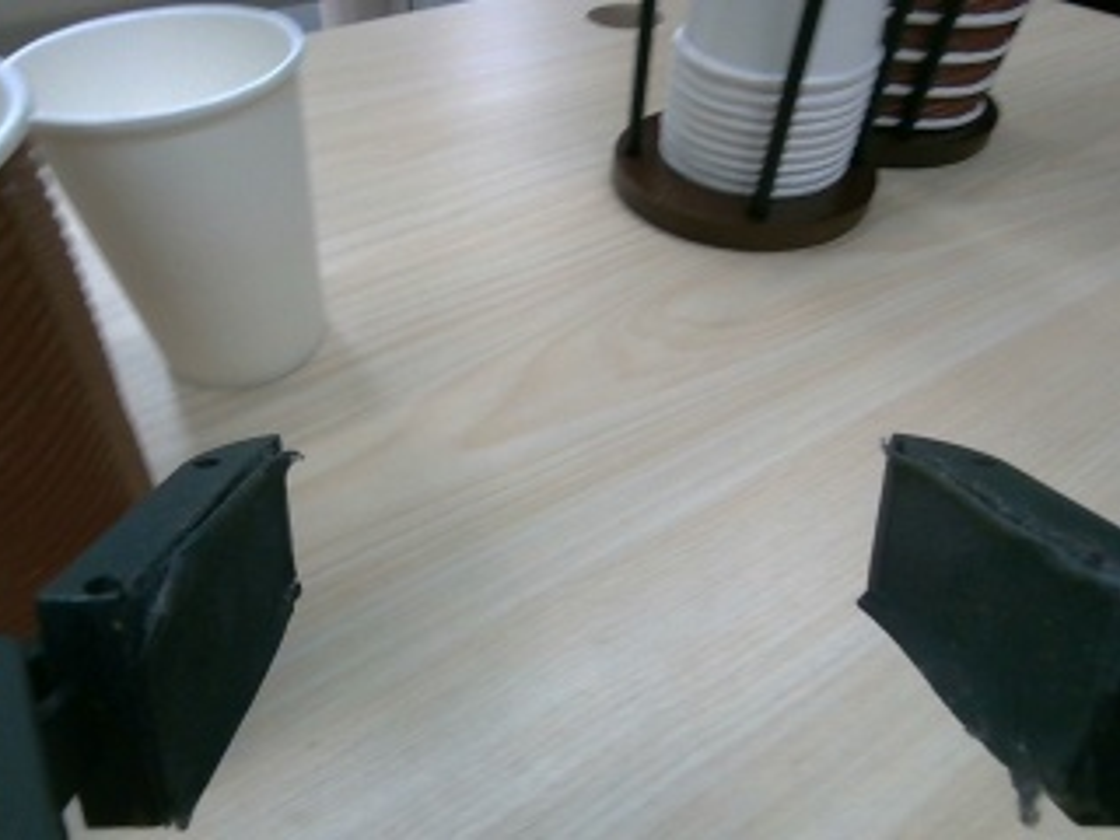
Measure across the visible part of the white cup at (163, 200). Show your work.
Actual size ≈ 5.7 cm
Edges: (79, 207), (310, 189)
Size in pixels = √((310 − 79)² + (207 − 189)²) = 232 px
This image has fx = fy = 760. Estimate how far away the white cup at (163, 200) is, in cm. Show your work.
Depth = focal length × actual size ÷ size in pixels = 760 × 5.7 ÷ 232 = 18.7 cm
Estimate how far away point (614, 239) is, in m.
0.292
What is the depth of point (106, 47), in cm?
21.0
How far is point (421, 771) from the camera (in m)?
0.153
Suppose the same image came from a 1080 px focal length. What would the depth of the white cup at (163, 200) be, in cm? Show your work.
Depth = focal length × actual size ÷ size in pixels = 1080 × 5.7 ÷ 232 = 26.5 cm
